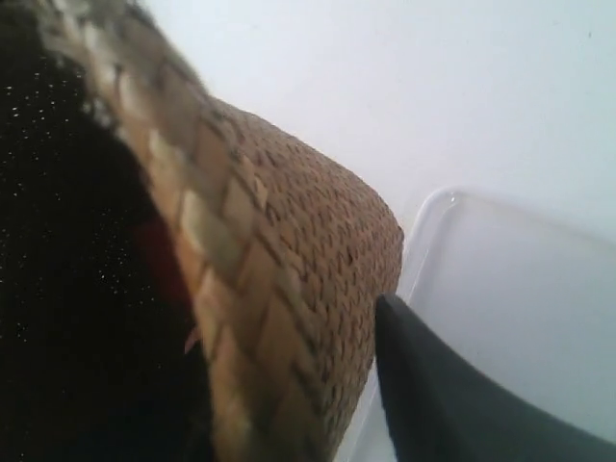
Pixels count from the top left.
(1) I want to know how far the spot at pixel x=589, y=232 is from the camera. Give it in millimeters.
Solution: about 350 mm
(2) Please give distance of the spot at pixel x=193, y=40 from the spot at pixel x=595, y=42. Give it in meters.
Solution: about 0.335 m
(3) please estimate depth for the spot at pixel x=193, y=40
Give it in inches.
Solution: about 17.2 in
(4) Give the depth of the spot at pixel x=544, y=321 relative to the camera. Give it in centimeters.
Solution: about 34.4 cm
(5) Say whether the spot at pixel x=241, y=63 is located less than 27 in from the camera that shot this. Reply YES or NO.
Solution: YES
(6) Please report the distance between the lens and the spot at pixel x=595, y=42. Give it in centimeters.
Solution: about 37.4 cm
